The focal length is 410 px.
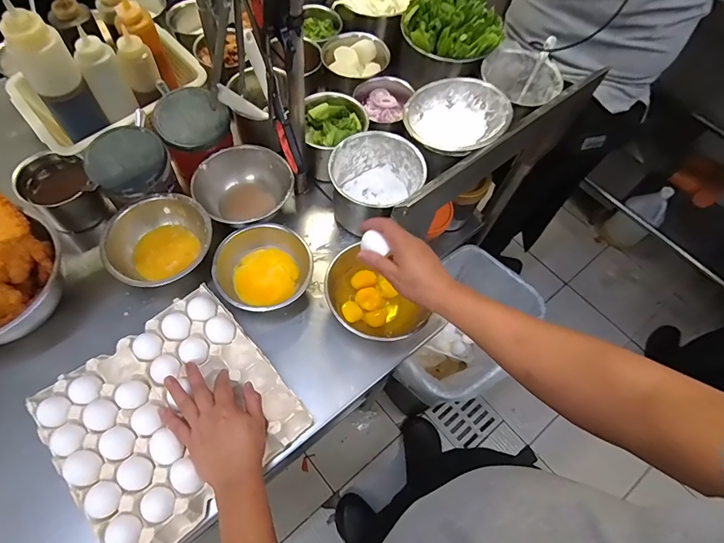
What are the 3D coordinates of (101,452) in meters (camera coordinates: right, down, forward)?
(-0.344, 0.239, 0.495)

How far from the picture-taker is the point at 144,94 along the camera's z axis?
0.754 meters

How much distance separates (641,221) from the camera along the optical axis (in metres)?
1.600

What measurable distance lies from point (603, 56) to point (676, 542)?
37.82 inches

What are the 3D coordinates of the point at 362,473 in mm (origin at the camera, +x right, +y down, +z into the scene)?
(-4, 687, 1337)

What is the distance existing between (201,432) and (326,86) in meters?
0.716

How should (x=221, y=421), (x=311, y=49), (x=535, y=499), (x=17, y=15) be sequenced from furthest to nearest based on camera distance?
(x=311, y=49) → (x=17, y=15) → (x=221, y=421) → (x=535, y=499)

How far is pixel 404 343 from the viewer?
0.686 meters

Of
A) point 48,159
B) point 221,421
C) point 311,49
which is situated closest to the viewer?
point 221,421

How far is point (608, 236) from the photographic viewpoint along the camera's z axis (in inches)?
73.32

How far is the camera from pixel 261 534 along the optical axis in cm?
40.9

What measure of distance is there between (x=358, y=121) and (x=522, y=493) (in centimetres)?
63.8

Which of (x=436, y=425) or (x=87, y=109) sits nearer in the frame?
(x=87, y=109)

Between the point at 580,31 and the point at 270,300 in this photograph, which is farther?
the point at 580,31

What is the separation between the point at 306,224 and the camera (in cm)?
76.9

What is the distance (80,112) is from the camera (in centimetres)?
70.4

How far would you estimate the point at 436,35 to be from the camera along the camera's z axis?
83.5cm

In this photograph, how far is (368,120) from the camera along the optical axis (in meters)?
0.763

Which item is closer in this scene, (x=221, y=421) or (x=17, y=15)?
(x=221, y=421)

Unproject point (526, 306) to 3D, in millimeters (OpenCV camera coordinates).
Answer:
(438, 100, 1134)

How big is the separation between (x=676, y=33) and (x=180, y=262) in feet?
3.393

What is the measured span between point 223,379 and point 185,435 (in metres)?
0.088

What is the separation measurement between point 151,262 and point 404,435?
1.065m
